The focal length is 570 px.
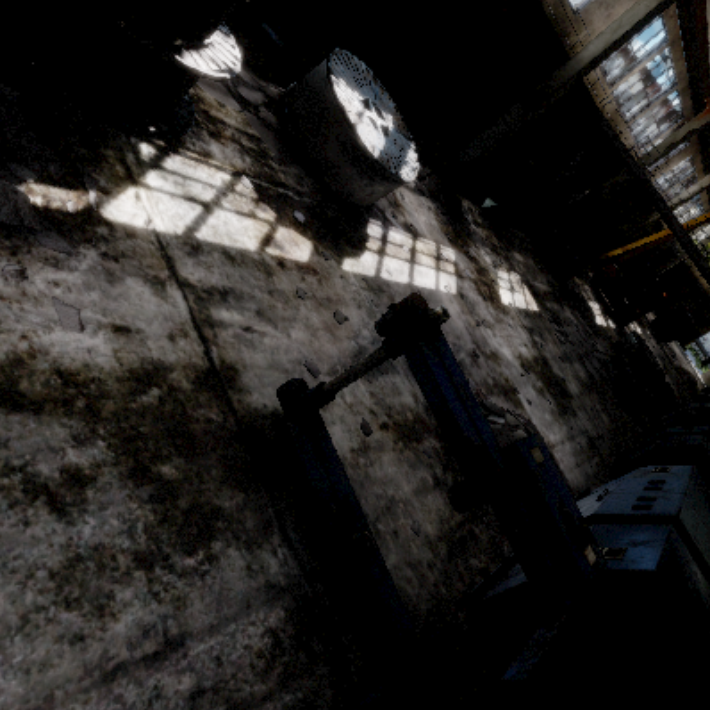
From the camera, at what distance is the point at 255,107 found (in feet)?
26.6

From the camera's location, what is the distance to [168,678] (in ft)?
10.6

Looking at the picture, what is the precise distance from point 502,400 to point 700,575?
4.02m

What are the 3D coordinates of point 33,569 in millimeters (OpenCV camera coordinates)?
(-1581, 1075, 3081)

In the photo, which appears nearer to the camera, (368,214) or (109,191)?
(109,191)

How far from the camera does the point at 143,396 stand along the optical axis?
13.5 ft

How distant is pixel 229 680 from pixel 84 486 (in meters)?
1.40

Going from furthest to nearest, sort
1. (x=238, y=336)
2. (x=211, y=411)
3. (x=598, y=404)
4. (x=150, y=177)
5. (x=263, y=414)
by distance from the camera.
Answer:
(x=598, y=404) → (x=150, y=177) → (x=238, y=336) → (x=263, y=414) → (x=211, y=411)

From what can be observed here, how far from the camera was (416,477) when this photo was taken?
5.99 meters

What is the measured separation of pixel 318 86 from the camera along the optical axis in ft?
25.7

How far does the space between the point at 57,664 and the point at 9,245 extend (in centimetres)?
261

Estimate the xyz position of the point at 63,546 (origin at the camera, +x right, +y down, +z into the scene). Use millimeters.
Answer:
(-1513, 1015, 3237)

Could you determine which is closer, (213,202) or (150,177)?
(150,177)

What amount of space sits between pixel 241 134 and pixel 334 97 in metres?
1.34

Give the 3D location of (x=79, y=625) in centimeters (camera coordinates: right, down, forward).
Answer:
(-136, 136, 308)

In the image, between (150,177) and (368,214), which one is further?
(368,214)

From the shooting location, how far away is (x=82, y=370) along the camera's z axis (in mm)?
3912

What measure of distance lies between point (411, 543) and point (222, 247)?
3.36m

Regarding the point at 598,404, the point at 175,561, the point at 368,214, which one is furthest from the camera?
the point at 598,404

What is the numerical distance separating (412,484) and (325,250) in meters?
3.16

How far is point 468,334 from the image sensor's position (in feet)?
31.0

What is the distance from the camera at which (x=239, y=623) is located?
369 cm

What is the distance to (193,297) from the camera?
16.6 feet
